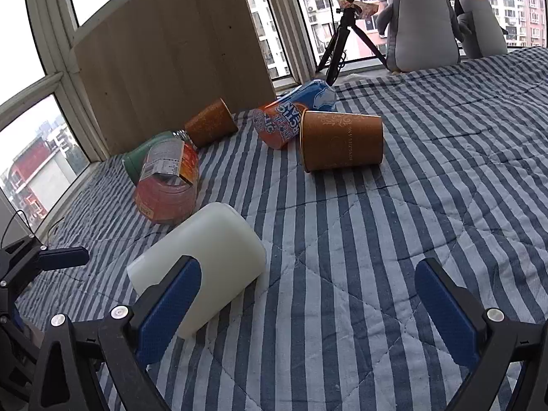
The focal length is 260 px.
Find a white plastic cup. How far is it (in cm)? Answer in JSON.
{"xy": [216, 236], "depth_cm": 17.3}
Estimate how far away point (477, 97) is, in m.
0.35
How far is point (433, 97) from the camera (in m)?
0.39
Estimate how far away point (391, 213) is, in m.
0.23
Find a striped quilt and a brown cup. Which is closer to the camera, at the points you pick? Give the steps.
Striped quilt: at (505, 175), depth ≈ 21.4 cm
Brown cup: at (334, 140), depth ≈ 26.1 cm
Compare the depths: 21.4 < 26.1
Closer to the camera: striped quilt
